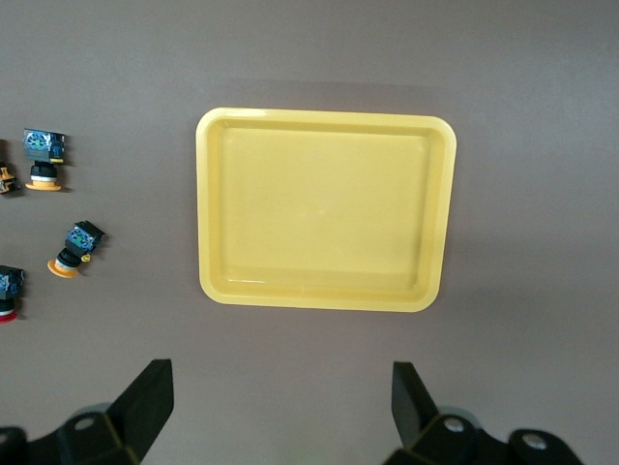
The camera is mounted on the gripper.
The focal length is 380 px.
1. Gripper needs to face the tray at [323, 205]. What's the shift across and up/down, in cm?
3.0 cm right; 5.7 cm up
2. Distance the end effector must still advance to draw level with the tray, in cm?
36.7 cm
